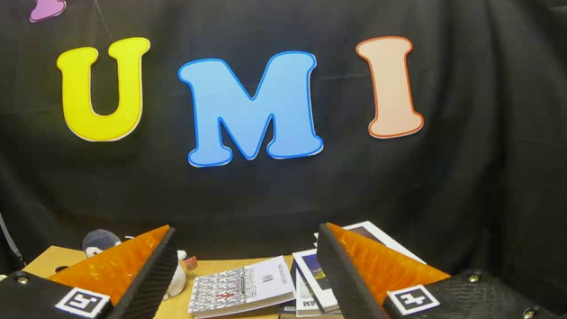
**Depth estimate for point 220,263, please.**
Close to 80.1 centimetres.

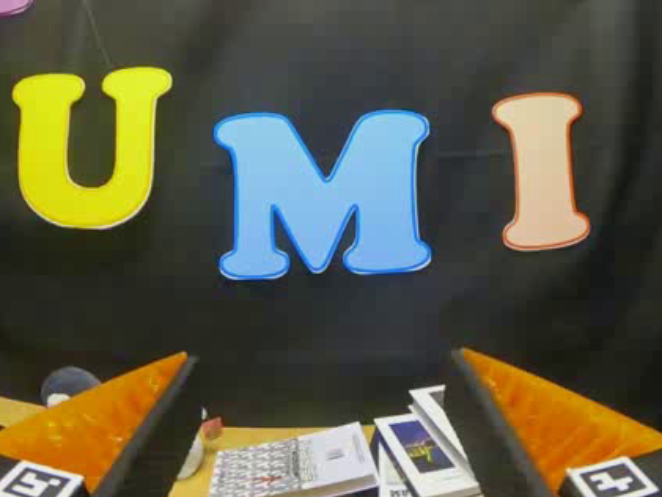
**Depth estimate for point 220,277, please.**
Close to 80.8 centimetres.

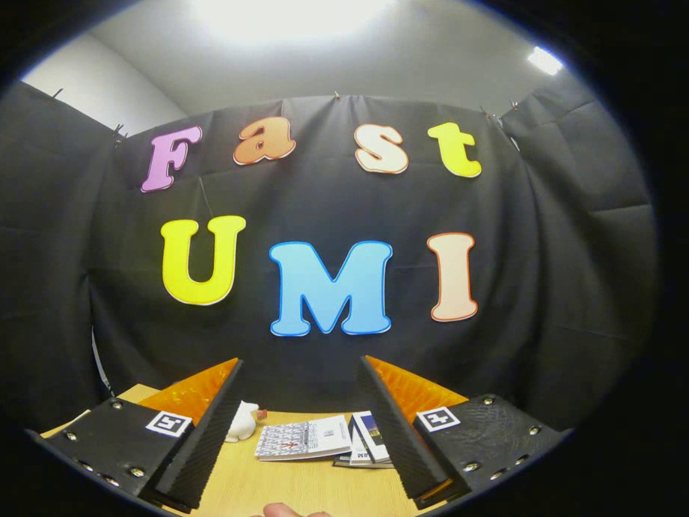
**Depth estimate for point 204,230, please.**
Close to 62.5 centimetres.

